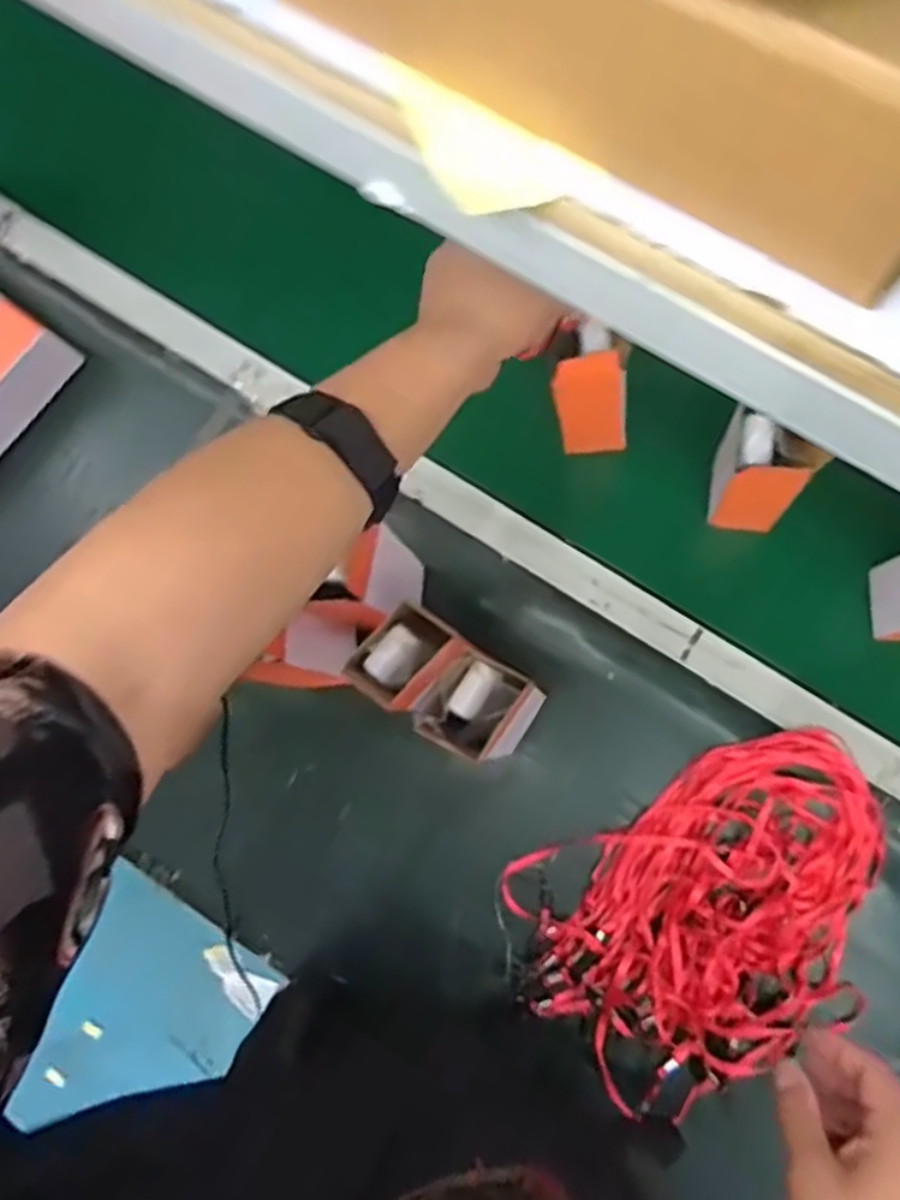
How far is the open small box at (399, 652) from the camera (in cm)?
58.9
